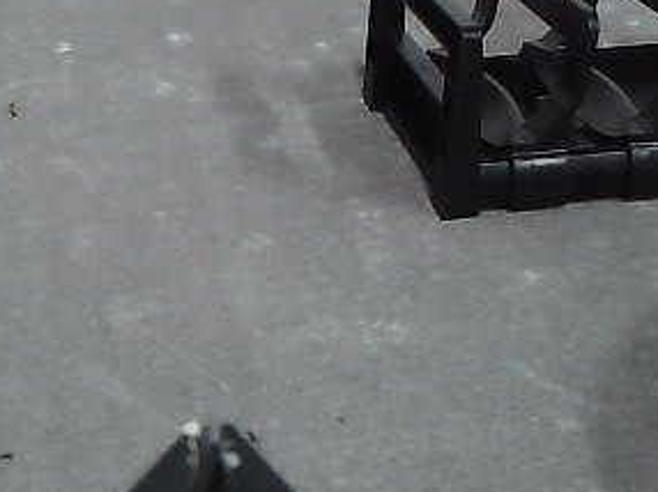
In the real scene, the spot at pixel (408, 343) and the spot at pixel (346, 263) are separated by 2 inches, point to point.
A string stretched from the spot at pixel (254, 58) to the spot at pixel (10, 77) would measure 5 inches.
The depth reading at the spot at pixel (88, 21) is 24 inches.
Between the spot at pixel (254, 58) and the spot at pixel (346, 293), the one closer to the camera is the spot at pixel (346, 293).
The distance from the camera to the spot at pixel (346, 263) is 16 inches.
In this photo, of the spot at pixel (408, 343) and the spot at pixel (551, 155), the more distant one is the spot at pixel (551, 155).
